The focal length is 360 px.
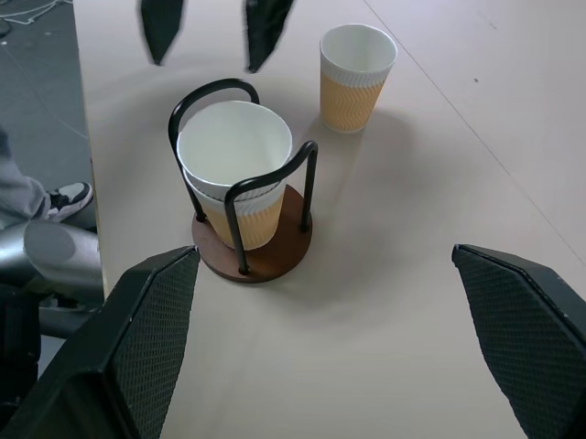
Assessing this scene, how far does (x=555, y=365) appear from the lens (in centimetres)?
6.4

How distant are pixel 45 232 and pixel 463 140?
50.0 centimetres

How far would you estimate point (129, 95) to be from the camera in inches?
16.00

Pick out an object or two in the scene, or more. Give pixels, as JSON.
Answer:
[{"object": "wire cup holder", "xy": [252, 251]}]

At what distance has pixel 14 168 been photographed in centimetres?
89.9

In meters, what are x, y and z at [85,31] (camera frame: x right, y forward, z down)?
(-0.262, 0.460, -0.245)

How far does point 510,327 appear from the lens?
3.02 inches

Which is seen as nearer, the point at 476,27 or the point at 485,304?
the point at 485,304

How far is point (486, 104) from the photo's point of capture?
42.8 centimetres

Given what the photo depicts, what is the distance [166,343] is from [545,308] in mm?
76

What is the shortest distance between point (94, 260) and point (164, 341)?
43.7cm

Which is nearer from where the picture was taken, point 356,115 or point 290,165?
point 290,165

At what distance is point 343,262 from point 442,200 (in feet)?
0.412

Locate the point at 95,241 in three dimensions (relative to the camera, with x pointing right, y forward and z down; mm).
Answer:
(-253, 470, 29)

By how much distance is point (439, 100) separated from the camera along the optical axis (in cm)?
42.7

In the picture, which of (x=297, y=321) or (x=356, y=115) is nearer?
(x=297, y=321)

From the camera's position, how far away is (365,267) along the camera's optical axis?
0.313 metres

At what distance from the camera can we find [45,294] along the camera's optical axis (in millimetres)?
412
